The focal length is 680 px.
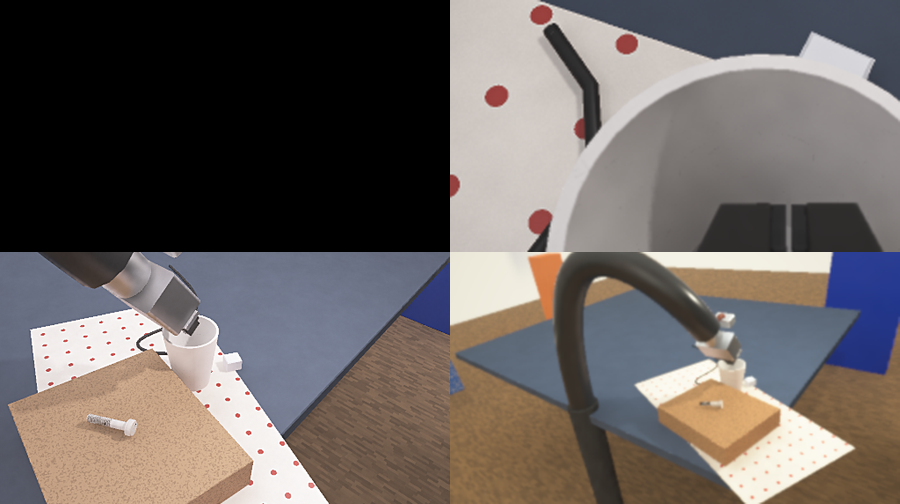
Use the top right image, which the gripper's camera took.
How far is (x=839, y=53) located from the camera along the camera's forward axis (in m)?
0.210

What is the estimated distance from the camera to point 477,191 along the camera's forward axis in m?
0.228

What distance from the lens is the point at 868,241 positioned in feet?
0.305

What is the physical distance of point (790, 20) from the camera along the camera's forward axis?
0.782 feet

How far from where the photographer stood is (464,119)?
237mm

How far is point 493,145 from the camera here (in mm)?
232

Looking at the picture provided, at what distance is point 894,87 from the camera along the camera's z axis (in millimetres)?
226

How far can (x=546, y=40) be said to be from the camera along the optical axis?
244 millimetres
